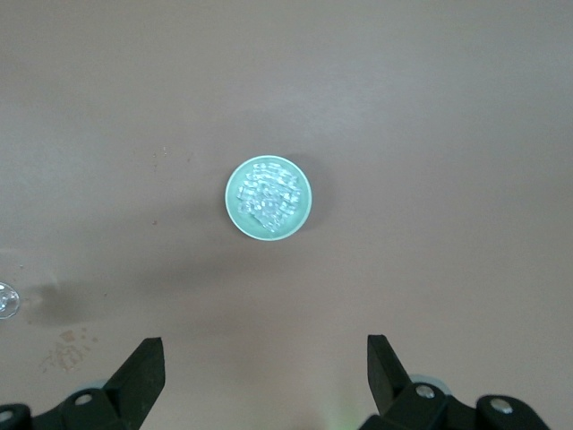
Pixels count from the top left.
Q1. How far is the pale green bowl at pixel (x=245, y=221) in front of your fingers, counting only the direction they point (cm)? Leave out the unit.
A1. 40

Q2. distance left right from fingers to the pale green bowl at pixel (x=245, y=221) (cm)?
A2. 5 left

